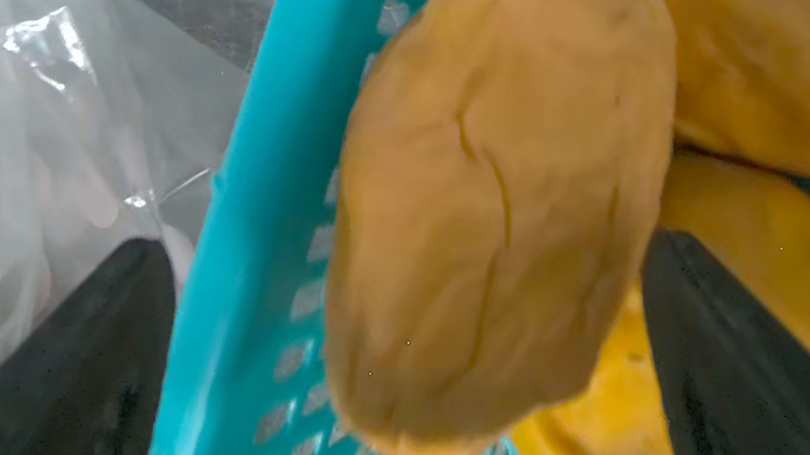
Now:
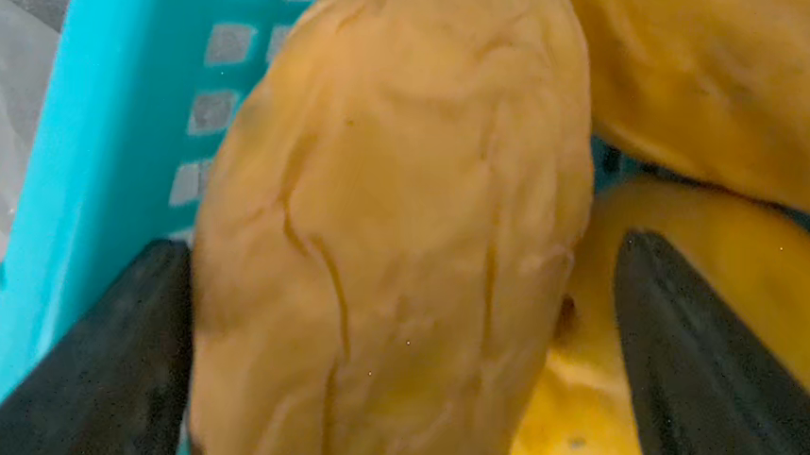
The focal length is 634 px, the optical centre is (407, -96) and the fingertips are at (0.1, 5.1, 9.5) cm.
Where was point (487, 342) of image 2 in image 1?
[604, 258]
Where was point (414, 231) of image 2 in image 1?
[563, 154]
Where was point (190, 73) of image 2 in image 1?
[365, 38]
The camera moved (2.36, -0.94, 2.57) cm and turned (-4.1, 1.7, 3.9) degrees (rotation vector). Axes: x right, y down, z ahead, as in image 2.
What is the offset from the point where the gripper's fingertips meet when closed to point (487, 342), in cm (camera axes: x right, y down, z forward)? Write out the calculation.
In image 1: (604, 258)
Lens distortion: small
With the camera's turn undone = (604, 258) rotated by (4.1, -1.7, -3.9) degrees = (598, 185)
Parallax in y = 185 - 342 = -157 px
Pixels from centre = 185 - (-96) = 281 px
Depth = (focal length * move down - pixels from centre * move ahead) / parallax = (634 * (-0.94) - 281 * 2.57) / (-157) = (-595.96 - 722.17) / (-157) = -1318.13 / (-157) = 8.4 cm
Right of the camera ≈ 1.1 cm
Down from the camera ≈ 5.4 cm
Offset = (right, down, depth) - fingertips = (1.1, 5.4, 8.4) - (0.1, 5.1, 9.5) = (1.0, 0.3, -1.1) cm
Would the fingertips close on that exact spot? yes
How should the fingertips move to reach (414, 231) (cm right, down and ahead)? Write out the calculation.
In image 1: (563, 154)
Lens distortion: small
With the camera's turn undone = (563, 154) rotated by (4.1, -1.7, -3.9) degrees = (554, 91)
Parallax in x = 554 - 414 = 140 px
Pixels from centre = 554 - 407 = 147 px
Depth = (focal length * move right - pixels from centre * move ahead) / parallax = (634 * 2.36 - 147 * 2.57) / 140 = (1496.24 - 377.79) / 140 = 1118.45 / 140 = 8.0 cm
Right of the camera ≈ 0.1 cm
Down from the camera ≈ 3.8 cm
Offset = (right, down, depth) - fingertips = (0.1, 3.8, 8.0) - (0.1, 5.1, 9.5) = (0.0, -1.3, -1.5) cm
Would the fingertips close on that exact spot? maybe
